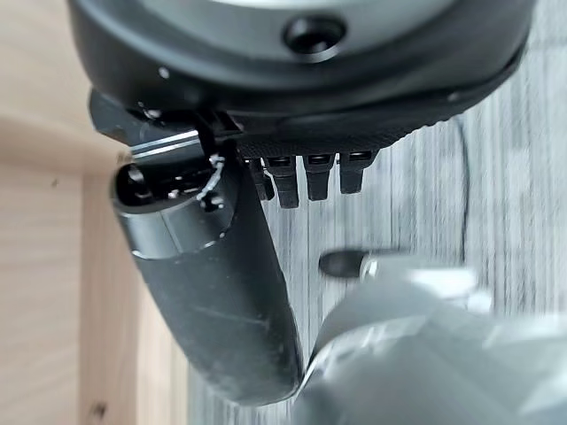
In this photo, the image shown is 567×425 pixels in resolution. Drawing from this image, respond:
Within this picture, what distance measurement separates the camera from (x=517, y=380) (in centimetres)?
14.5

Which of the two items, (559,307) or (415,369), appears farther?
(559,307)

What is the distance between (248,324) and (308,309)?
580mm

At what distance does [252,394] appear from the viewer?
9.4 centimetres

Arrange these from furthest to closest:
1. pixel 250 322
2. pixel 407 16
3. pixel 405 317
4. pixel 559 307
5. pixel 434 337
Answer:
pixel 559 307
pixel 405 317
pixel 434 337
pixel 250 322
pixel 407 16

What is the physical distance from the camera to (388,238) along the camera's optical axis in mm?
568

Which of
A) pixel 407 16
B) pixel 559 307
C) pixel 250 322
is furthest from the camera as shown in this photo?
pixel 559 307

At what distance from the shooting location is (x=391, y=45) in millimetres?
43

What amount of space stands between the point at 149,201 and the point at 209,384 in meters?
0.068

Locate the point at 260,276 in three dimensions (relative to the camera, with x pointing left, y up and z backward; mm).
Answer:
(6, -16, -75)

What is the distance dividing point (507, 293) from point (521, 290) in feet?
0.074

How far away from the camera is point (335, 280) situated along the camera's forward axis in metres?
0.606

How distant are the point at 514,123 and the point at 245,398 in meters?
0.651

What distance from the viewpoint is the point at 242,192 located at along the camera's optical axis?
2.62 inches

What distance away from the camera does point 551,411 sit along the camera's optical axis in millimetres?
126

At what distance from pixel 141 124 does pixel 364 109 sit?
48 millimetres

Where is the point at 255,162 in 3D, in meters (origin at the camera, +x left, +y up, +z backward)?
(0.012, 0.026, -0.118)

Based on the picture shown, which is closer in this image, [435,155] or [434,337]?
[434,337]

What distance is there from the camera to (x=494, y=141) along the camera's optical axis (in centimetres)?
51.1

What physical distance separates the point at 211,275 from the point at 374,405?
11.7 centimetres

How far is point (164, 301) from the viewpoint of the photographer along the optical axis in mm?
72

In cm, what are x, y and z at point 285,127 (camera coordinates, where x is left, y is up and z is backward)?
(-0.1, 2.1, -6.2)

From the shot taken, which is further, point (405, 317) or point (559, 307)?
point (559, 307)
